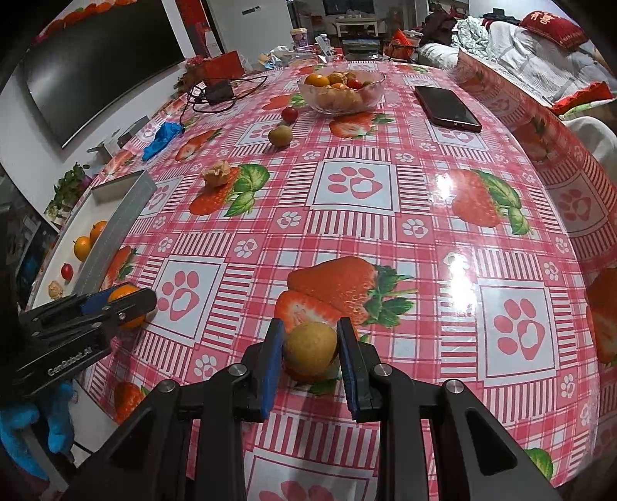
Estimate depth: the small yellow-brown fruit at (311, 349). Use m.
Answer:
0.097 m
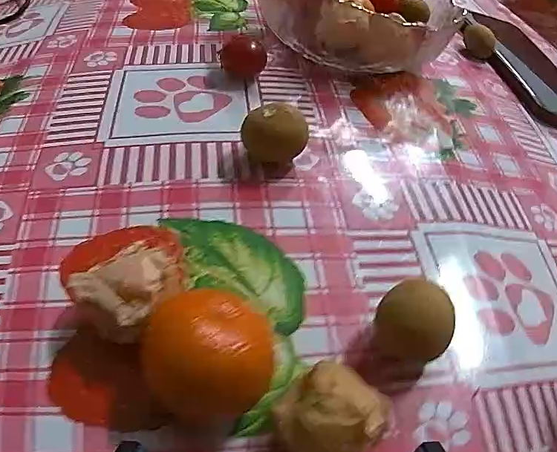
Estimate depth: the brown round fruit at (414, 321). Use m.
Answer:
0.125 m
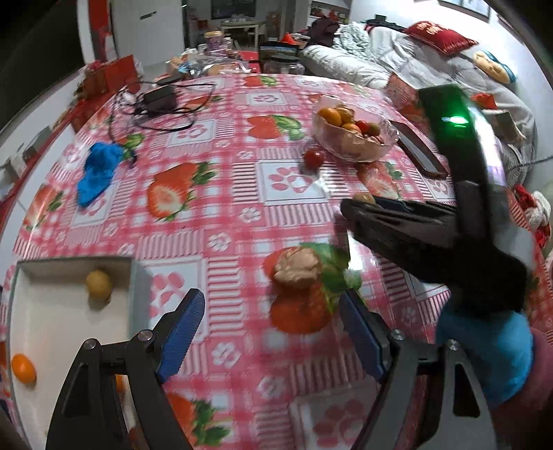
Estimate depth: the walnut at (296, 267). Use m.
Answer:
0.147 m
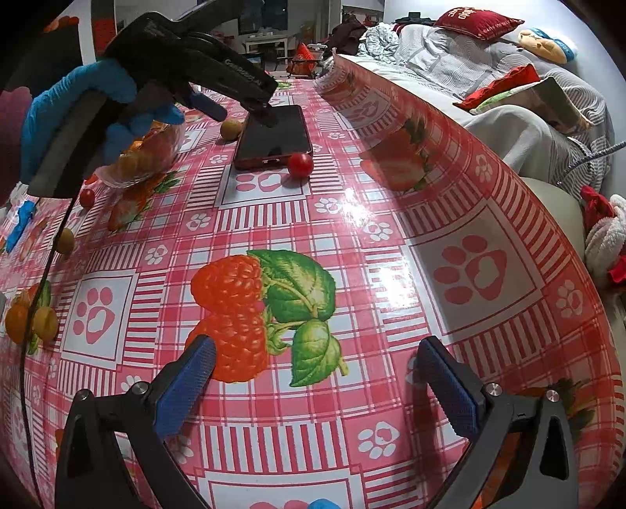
Estimate depth: the table at (449, 204). Use m.
Answer:
0.143 m
